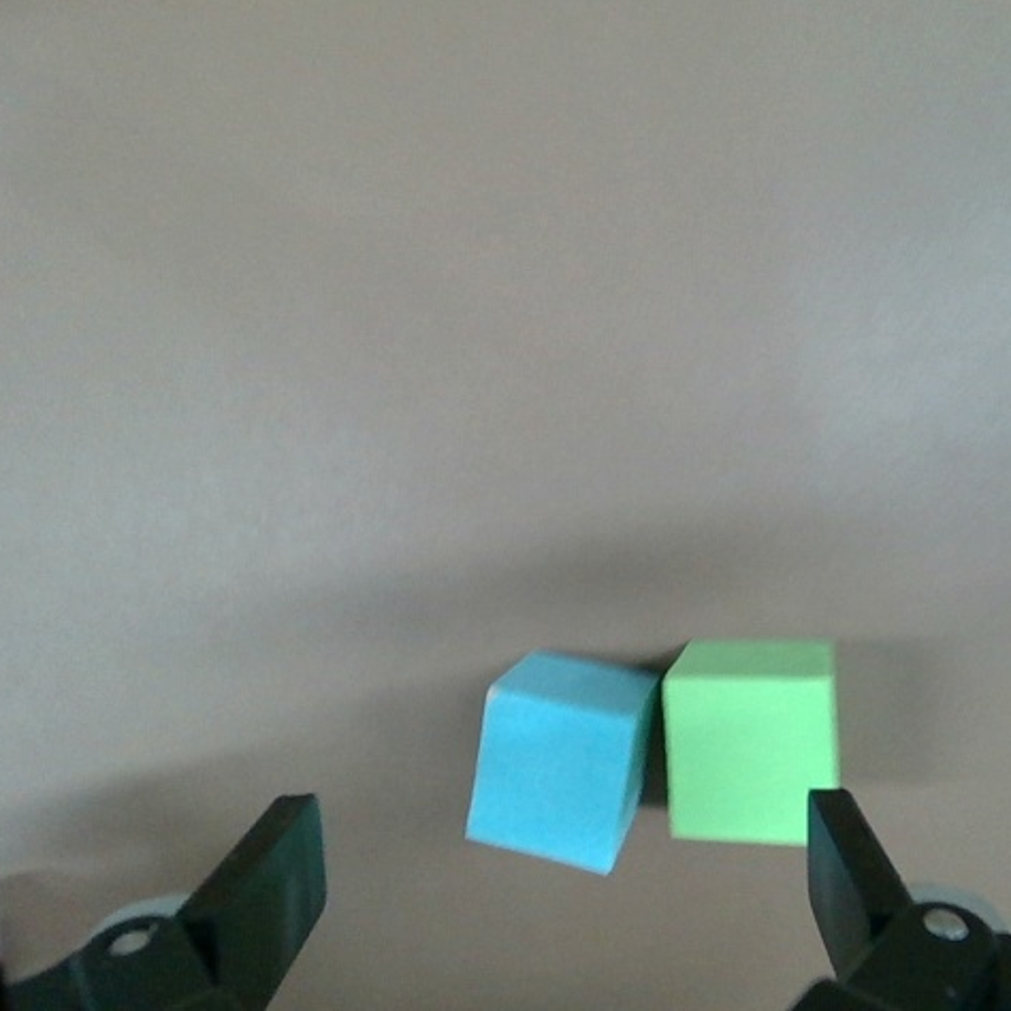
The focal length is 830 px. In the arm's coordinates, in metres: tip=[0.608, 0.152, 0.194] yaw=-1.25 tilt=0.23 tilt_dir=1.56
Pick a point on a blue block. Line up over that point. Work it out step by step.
Blue block: pixel (559, 756)
Where the gripper would land: (691, 620)
Offset right in the image ≈ -0.043 m
Offset up in the image ≈ -0.041 m
Image right, in the arm's axes = (cos(yaw), sin(yaw)) = (cos(-1.25), sin(-1.25)) = (0.315, -0.949)
Image up, in the arm's axes = (-sin(yaw), cos(yaw)) = (0.949, 0.315)
Move = offset right · image right + offset up · image up = -0.043 · (0.315, -0.949) + (-0.041) · (0.949, 0.315) = (-0.052, 0.028) m
Goal = tip + move = (0.608, 0.152) + (-0.052, 0.028) = (0.556, 0.180) m
Distance to move = √((-0.052)² + 0.028²) = 0.059 m
Lined up already (within 0.02 m)? 0.059 ≥ 0.02, so no
